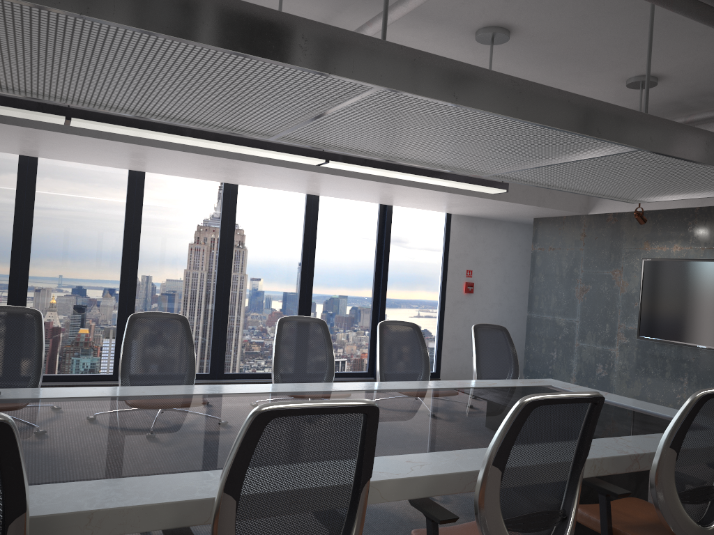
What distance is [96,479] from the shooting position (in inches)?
83.6

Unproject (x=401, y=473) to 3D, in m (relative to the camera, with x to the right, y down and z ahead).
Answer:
(0.17, 0.81, 2.42)

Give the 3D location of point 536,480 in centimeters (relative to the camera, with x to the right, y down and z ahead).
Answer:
(67, 80, 232)

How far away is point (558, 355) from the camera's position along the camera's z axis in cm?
846

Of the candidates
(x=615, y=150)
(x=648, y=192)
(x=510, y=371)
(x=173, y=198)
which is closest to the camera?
(x=615, y=150)

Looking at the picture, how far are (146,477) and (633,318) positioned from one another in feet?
21.9

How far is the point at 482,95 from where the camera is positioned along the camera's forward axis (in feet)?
9.14

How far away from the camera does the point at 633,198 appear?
5.10 metres

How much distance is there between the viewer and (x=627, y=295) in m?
7.56

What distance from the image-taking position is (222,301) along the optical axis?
25.9 ft

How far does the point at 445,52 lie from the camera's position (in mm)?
4969

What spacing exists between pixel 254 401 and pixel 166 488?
4.82 ft

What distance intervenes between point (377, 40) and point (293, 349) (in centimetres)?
265

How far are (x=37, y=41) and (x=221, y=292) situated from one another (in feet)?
18.7

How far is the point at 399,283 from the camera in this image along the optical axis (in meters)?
9.08

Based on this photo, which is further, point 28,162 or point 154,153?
point 28,162

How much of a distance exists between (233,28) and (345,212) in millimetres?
6467

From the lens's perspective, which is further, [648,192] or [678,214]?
[678,214]

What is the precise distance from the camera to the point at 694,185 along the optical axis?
435 centimetres

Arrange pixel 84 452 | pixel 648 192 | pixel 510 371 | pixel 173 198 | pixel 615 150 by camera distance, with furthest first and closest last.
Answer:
pixel 173 198 > pixel 510 371 > pixel 648 192 > pixel 615 150 > pixel 84 452

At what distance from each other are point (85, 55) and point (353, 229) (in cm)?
638

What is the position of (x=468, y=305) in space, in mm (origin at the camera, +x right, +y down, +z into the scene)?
(1744, 592, 9638)

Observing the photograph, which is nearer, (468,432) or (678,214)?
(468,432)
